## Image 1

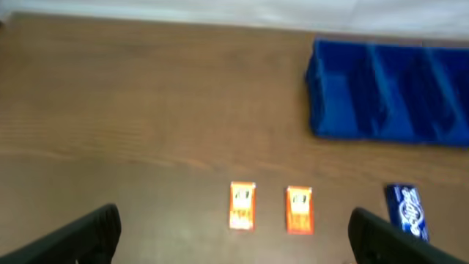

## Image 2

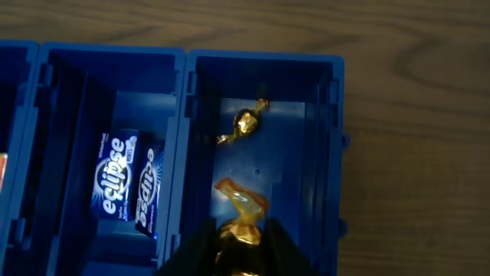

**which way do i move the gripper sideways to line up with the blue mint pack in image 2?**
Left

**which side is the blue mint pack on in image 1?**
Right

